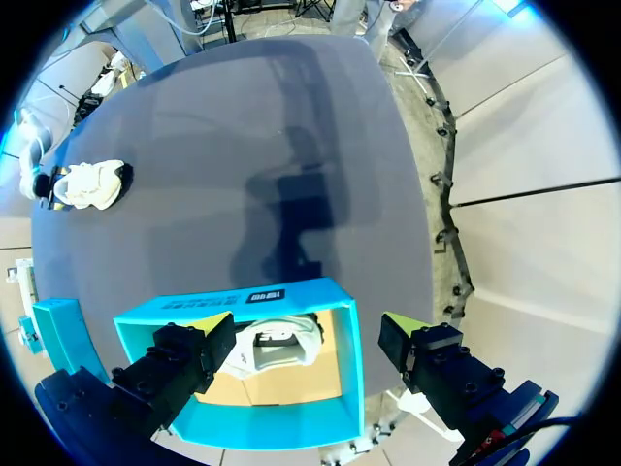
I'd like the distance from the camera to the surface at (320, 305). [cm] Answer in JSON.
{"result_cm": 22.6}
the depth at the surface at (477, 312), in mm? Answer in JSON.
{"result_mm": 1049}
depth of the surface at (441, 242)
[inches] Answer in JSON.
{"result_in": 48.6}
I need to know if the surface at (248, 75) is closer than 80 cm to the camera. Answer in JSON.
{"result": true}
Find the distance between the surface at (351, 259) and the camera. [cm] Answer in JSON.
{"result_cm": 37.4}
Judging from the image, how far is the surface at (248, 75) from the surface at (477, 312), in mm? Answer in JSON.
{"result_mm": 1798}
